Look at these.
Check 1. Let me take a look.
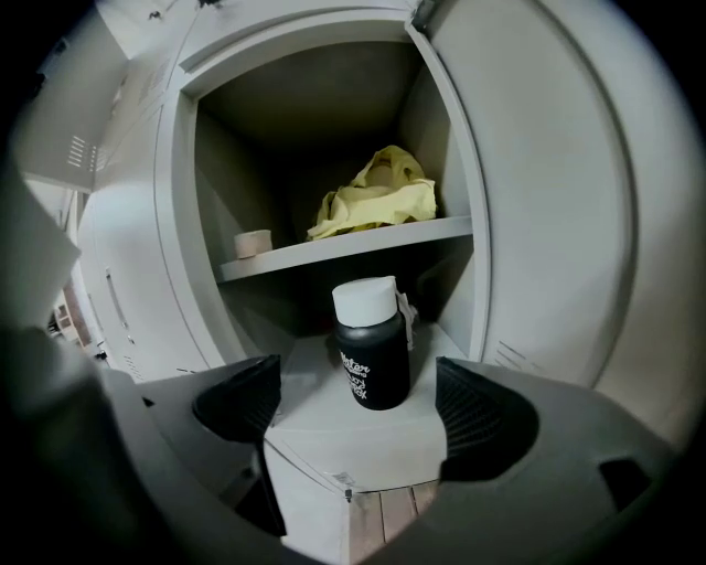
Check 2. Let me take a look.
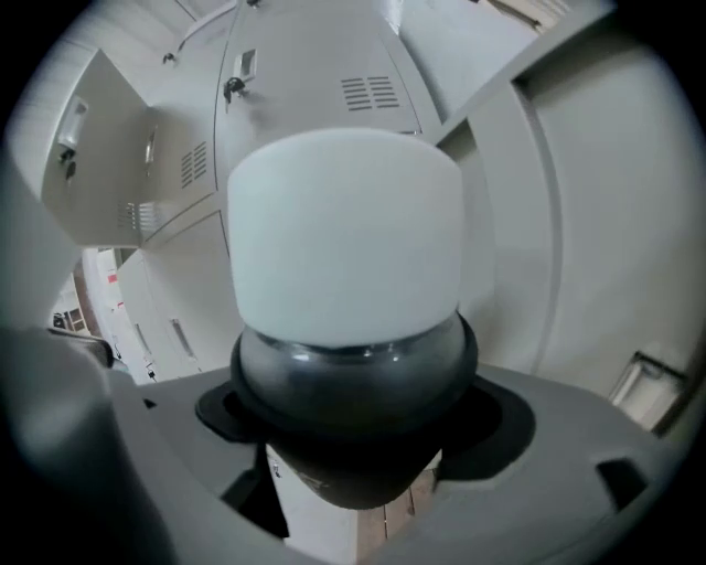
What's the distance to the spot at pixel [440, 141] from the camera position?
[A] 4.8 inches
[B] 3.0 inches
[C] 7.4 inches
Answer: A
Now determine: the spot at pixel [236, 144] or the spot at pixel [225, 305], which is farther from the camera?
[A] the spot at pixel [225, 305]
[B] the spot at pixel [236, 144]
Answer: A
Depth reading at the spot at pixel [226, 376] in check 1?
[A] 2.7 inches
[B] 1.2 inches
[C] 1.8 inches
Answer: C
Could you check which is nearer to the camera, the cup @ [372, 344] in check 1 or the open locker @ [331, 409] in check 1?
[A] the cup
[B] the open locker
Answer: A
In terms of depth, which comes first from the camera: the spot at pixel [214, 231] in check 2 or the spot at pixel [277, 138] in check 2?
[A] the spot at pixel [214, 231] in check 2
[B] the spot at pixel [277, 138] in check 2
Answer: B
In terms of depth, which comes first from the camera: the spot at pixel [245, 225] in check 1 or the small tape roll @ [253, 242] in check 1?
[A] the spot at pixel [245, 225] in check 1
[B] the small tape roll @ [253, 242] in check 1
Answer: B
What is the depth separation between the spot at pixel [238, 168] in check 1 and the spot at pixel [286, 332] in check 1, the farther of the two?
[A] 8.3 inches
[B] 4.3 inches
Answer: B
